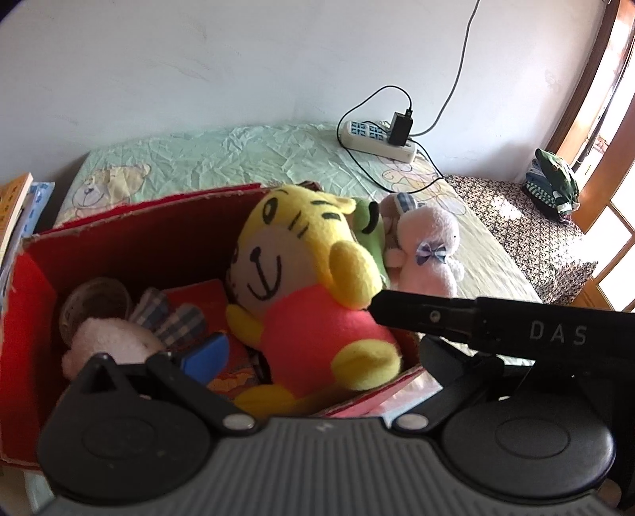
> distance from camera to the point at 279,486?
4.1 centimetres
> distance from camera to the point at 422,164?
63.1 centimetres
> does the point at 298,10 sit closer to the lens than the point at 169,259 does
no
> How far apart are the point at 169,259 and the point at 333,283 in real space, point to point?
17.0 centimetres
